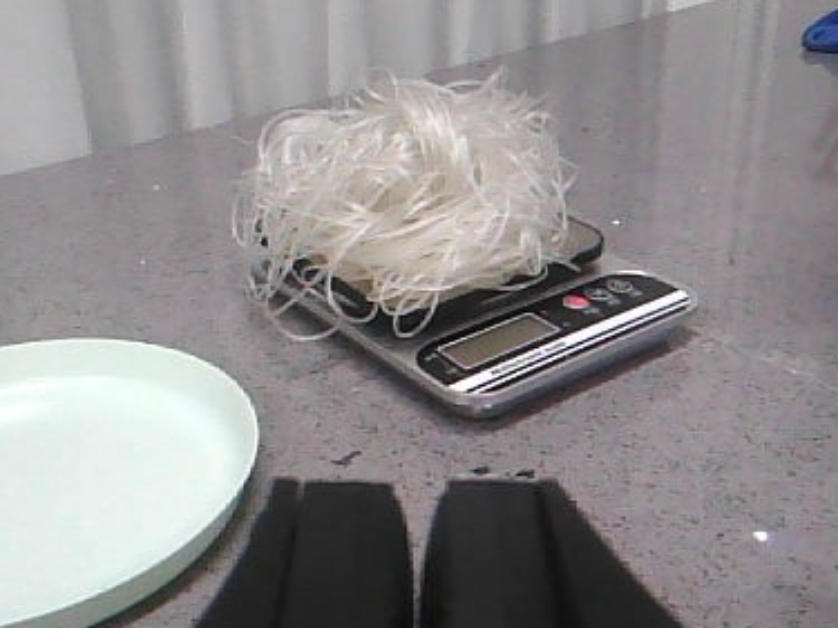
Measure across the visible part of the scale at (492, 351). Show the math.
Actual size: about 15.2 cm
Opposite edges: (370, 355), (675, 285)
Size in the image = sqrt((675 - 370)^2 + (355 - 285)^2) = 313 px
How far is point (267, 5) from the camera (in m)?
0.895
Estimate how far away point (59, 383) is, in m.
0.490
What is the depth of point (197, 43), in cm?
85.5
